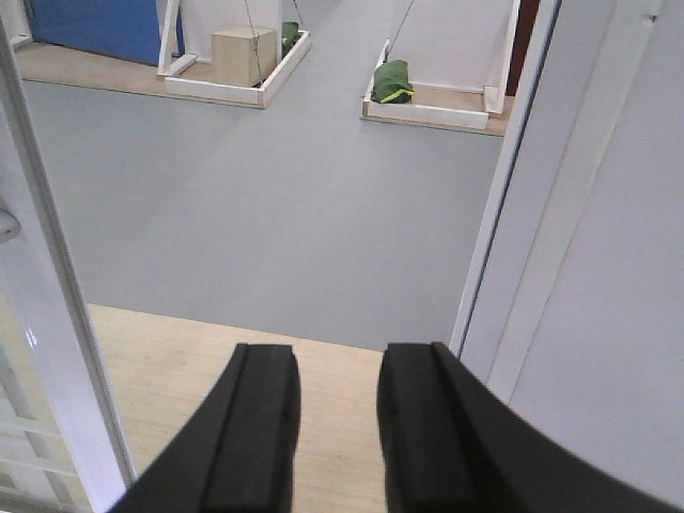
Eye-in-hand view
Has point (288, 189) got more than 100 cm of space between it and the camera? Yes.
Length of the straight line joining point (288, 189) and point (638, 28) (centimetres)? Looks like 183.2 cm.
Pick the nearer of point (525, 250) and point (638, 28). Point (638, 28) sits closer.
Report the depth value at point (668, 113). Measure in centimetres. Its depth is about 35.0 cm.
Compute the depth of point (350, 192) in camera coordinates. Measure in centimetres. The camera is 211.8 cm from point (350, 192).
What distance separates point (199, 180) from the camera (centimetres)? About 213.2 cm.
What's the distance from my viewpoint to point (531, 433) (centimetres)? 8.1 cm, roughly.
